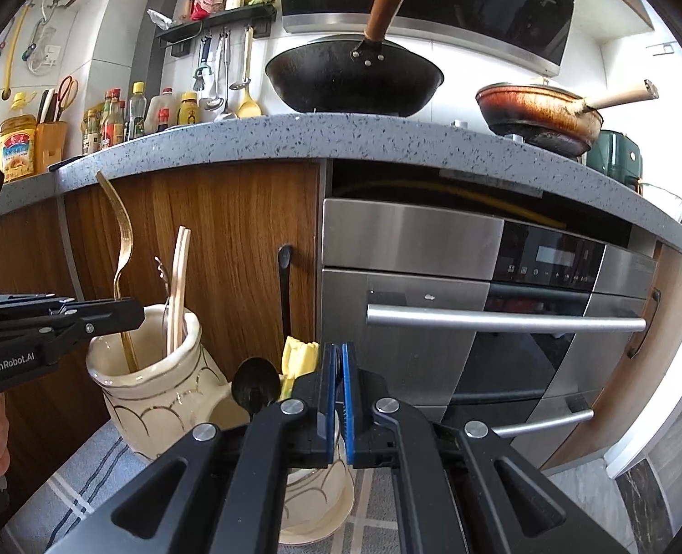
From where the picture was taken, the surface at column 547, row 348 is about 330 millimeters away.
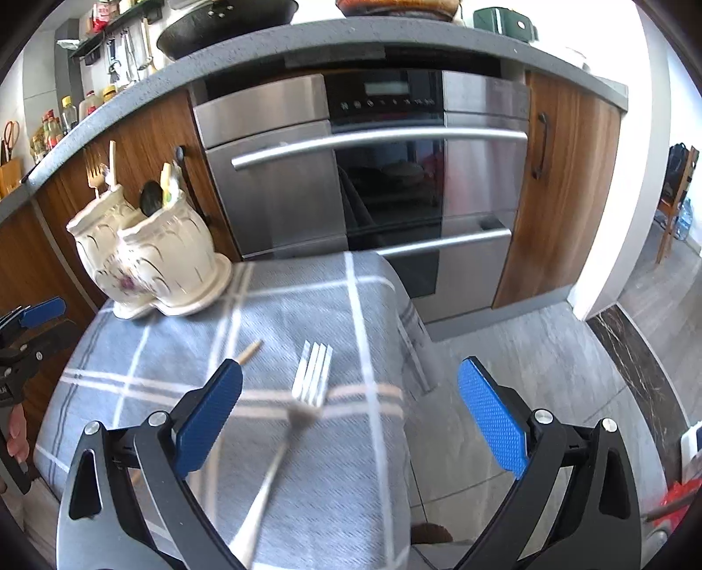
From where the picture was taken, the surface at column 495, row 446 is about 68 millimeters away.
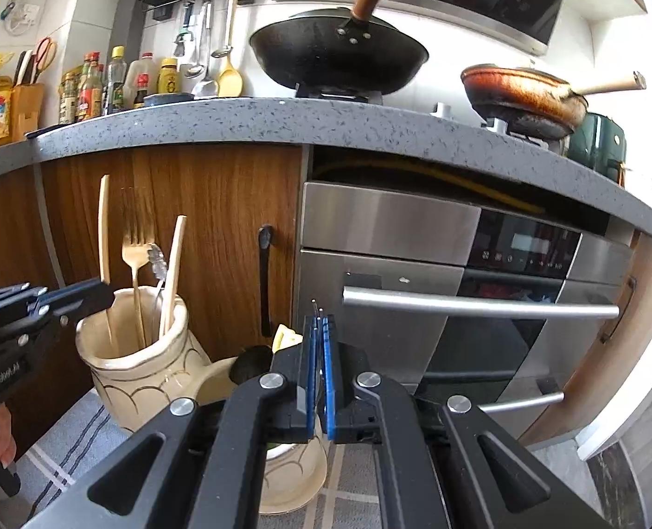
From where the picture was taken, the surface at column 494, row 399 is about 439 millimeters away.
